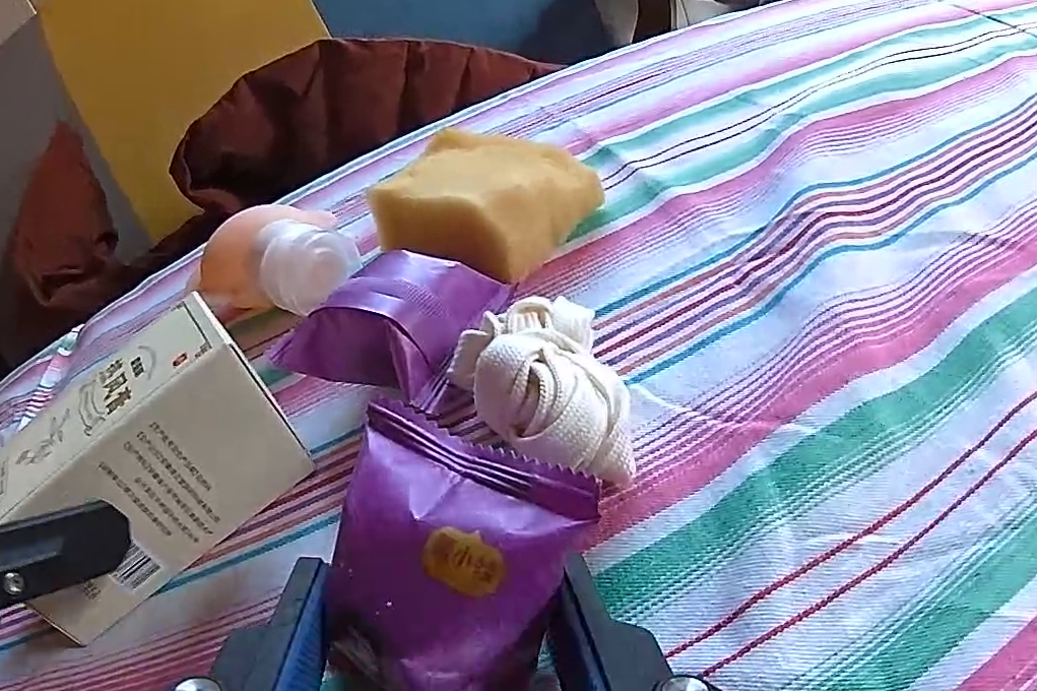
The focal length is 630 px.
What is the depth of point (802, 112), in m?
0.215
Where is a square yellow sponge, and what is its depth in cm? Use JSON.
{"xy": [495, 205], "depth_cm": 19.8}
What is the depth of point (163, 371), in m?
0.153
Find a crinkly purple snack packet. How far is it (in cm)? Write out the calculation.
Pixel: (455, 541)
Opposite edges: (331, 568), (545, 627)
Apparent size = √((545 − 331)² + (627 − 568)²) = 222 px
Actual size ≈ 3.8 cm
Depth = focal length × actual size / apparent size = 630 × 3.8 / 222 = 10.8 cm
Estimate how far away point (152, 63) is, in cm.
73.0
